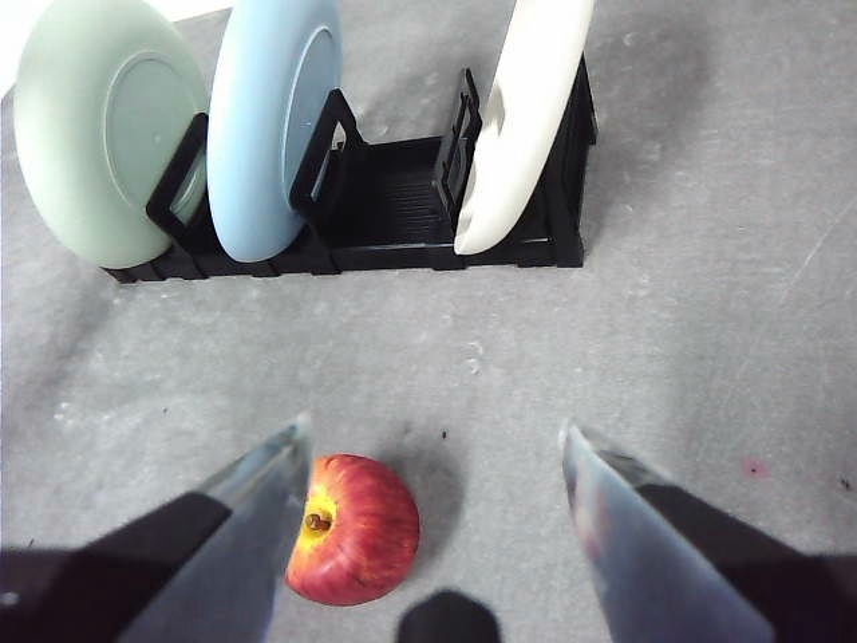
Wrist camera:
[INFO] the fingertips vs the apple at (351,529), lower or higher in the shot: higher
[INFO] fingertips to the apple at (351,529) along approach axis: 10.2cm
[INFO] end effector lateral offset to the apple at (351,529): 3.9cm to the left
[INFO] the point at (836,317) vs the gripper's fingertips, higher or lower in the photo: higher
